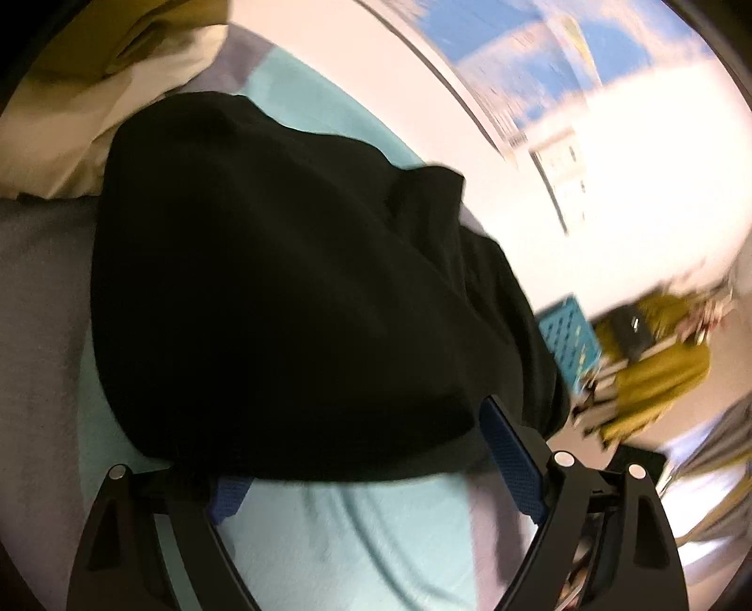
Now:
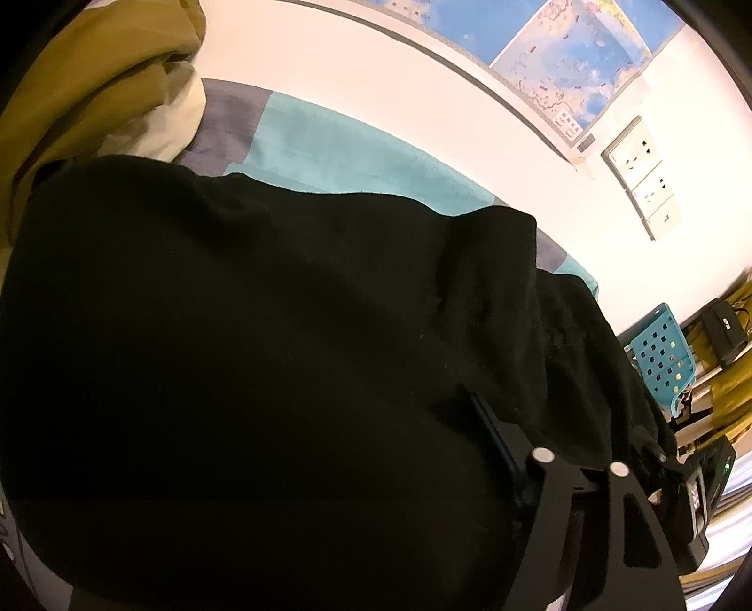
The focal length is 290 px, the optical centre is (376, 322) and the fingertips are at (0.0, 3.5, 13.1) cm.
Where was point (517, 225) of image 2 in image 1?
[449, 178]
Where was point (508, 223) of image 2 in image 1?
[442, 176]
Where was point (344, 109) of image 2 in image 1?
[327, 73]
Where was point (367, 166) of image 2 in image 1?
[333, 121]
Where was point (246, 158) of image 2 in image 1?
[239, 91]
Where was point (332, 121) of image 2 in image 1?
[316, 81]
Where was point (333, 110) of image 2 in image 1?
[319, 73]
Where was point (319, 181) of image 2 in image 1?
[296, 123]
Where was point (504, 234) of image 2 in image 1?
[439, 182]
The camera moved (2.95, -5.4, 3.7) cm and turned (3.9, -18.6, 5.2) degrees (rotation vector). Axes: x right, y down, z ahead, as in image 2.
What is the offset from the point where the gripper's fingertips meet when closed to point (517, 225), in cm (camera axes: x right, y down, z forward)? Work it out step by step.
Same point in image 1: (449, 178)
Lens distortion: too large to triangulate
Estimated depth ~ 15.4 cm
Right of the camera ~ 8.5 cm
Down from the camera ~ -5.9 cm
From the fingertips = (right, down, depth) - fingertips = (8.5, -5.9, 15.4) - (0.0, 3.5, 13.1) = (8.5, -9.4, 2.3) cm
Is that point where the fingertips would close? no
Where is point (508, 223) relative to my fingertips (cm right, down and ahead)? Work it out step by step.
Same point in image 1: (442, 176)
Lens distortion: too large to triangulate
Estimated depth ~ 15.4 cm
Right of the camera ~ 7.9 cm
Down from the camera ~ -6.0 cm
From the fingertips = (right, down, depth) - fingertips = (7.9, -6.0, 15.4) - (0.0, 3.5, 13.1) = (7.9, -9.5, 2.3) cm
Is that point where the fingertips would close? no
